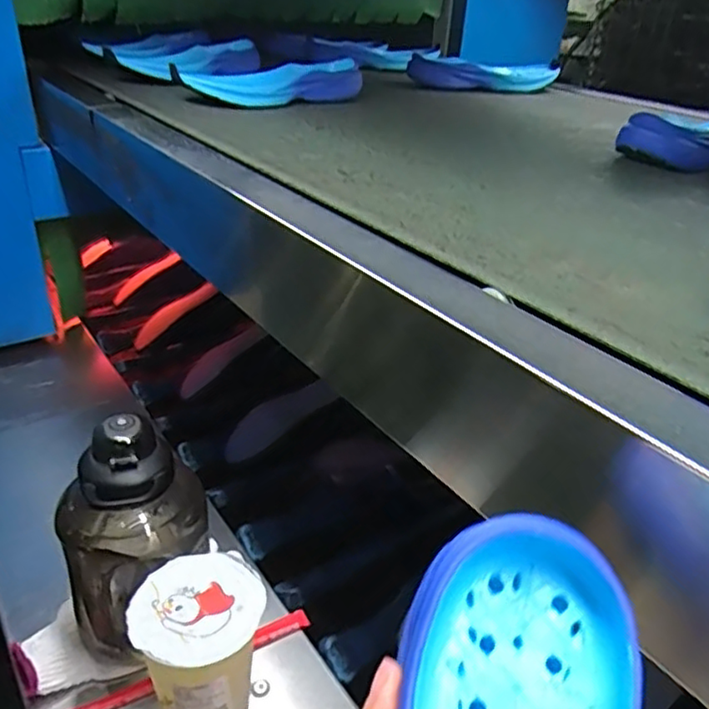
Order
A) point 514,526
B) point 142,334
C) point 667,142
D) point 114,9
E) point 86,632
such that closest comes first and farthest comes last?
point 514,526 → point 86,632 → point 667,142 → point 114,9 → point 142,334

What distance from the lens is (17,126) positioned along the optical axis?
782mm

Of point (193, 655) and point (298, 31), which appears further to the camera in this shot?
point (298, 31)

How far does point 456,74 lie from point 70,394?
2.439ft

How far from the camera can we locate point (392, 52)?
1.197 meters

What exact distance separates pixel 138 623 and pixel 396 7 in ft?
3.735

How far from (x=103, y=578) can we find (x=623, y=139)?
24.69 inches

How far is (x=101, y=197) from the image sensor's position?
855mm

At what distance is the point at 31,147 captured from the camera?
807 mm

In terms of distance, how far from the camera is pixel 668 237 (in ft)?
1.490

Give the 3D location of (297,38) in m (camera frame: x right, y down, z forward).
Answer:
(-0.097, -0.535, 1.078)

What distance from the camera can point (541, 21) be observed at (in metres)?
1.311

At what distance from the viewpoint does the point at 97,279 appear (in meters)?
1.183

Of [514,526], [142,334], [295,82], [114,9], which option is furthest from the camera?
[142,334]

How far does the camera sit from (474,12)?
1221mm

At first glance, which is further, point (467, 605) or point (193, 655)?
point (193, 655)

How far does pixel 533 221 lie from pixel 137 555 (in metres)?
0.408

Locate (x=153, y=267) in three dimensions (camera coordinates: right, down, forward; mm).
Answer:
(-374, -162, 1179)

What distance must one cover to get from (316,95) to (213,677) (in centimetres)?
65.1

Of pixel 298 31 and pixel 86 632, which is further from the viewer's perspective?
pixel 298 31

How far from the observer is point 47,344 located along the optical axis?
0.950 metres

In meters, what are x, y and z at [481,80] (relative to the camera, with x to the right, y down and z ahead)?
(0.197, -0.424, 0.984)

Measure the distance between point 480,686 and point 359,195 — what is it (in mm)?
361
